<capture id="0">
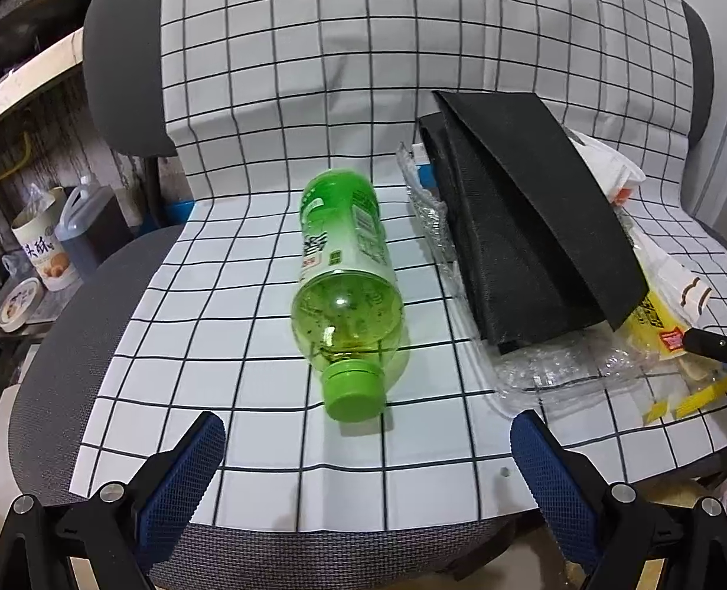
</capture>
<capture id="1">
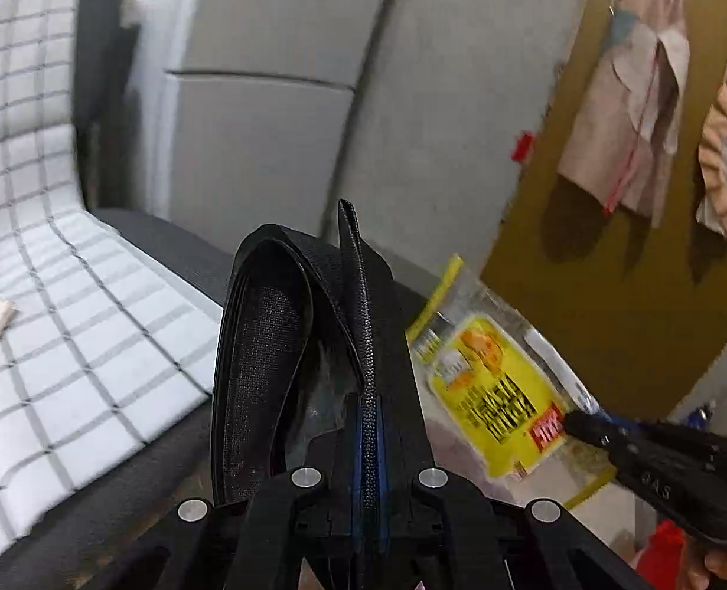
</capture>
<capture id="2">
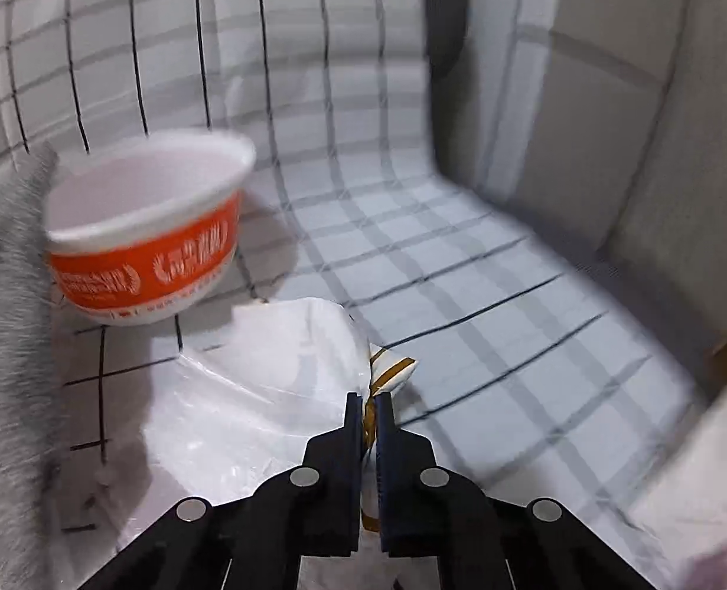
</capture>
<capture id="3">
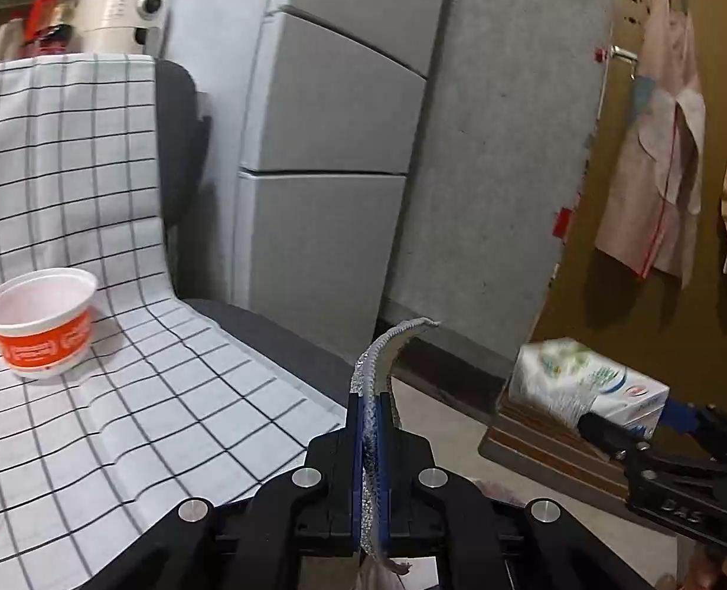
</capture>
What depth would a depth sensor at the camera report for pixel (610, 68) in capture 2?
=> around 343 mm
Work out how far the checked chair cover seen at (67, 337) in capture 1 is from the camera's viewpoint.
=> around 184 mm
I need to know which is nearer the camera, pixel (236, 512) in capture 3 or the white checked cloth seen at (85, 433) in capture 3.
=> pixel (236, 512) in capture 3
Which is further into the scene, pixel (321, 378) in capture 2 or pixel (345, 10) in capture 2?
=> pixel (345, 10) in capture 2
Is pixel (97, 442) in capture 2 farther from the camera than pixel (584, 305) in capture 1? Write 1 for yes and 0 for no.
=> 0
